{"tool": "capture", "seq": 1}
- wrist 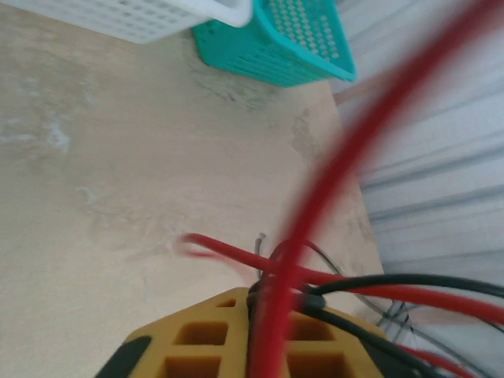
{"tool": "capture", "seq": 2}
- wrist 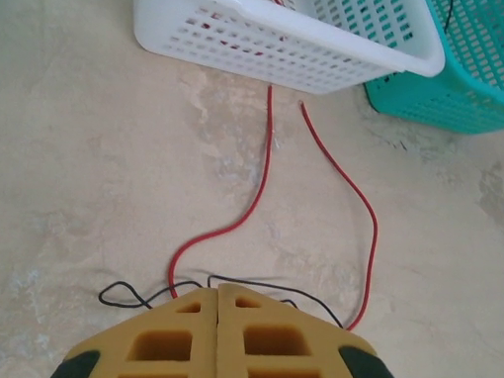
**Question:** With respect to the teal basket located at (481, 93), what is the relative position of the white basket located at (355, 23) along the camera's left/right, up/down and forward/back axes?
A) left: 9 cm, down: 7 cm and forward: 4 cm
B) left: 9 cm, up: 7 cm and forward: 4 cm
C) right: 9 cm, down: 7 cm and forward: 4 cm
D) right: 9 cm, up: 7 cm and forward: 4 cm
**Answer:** B) left: 9 cm, up: 7 cm and forward: 4 cm

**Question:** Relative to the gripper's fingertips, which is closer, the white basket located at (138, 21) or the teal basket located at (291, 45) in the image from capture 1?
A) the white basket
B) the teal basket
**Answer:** A) the white basket

